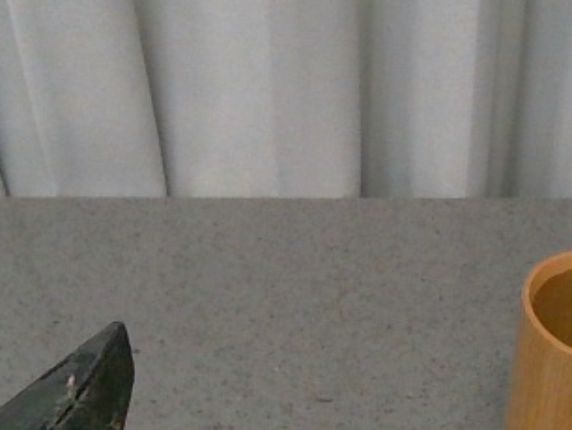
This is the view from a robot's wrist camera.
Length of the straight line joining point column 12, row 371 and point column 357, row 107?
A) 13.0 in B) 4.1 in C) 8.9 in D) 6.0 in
A) 13.0 in
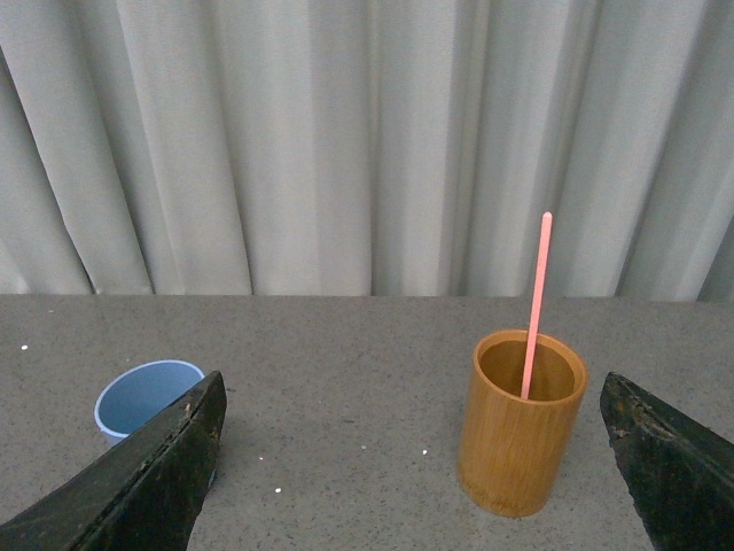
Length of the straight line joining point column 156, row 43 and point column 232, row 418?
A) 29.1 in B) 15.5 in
B) 15.5 in
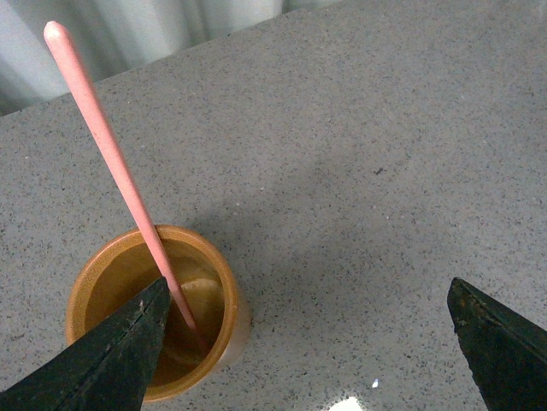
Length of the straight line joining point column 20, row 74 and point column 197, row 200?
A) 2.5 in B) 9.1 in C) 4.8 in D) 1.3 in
B) 9.1 in
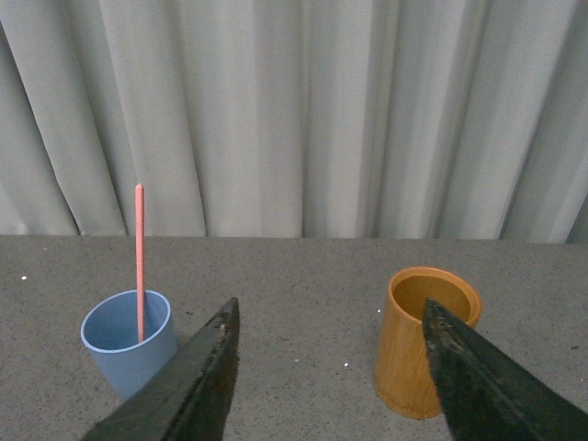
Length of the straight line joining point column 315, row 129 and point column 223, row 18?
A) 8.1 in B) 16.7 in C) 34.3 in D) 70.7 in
A) 8.1 in
